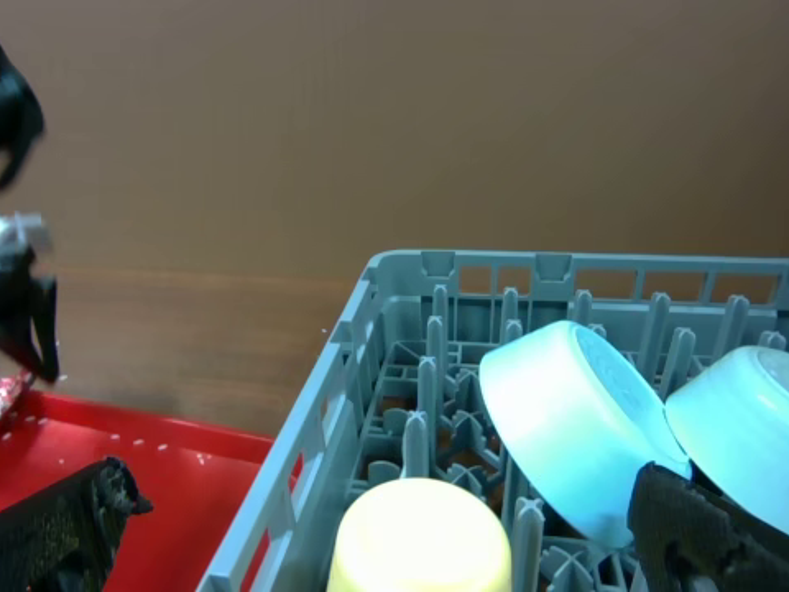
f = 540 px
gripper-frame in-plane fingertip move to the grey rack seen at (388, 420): Right: 1 cm, down: 16 cm.
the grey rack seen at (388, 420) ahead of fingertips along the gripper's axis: 23 cm.
